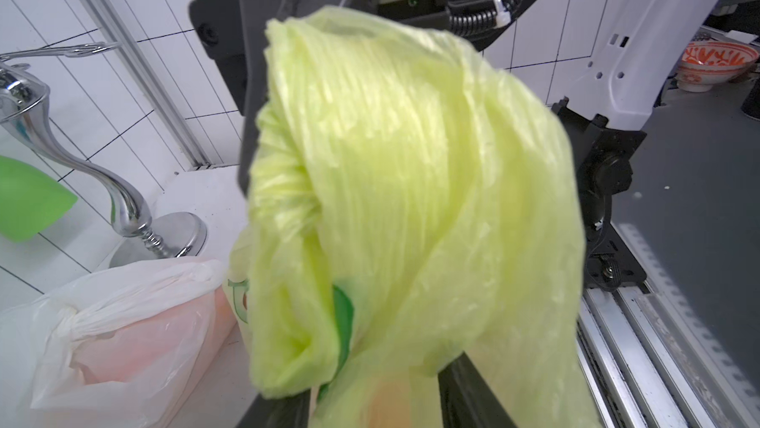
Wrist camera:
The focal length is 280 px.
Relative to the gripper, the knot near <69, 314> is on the left.
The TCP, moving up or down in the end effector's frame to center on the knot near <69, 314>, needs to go 14.2cm down.
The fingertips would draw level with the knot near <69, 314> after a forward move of 13.4cm.
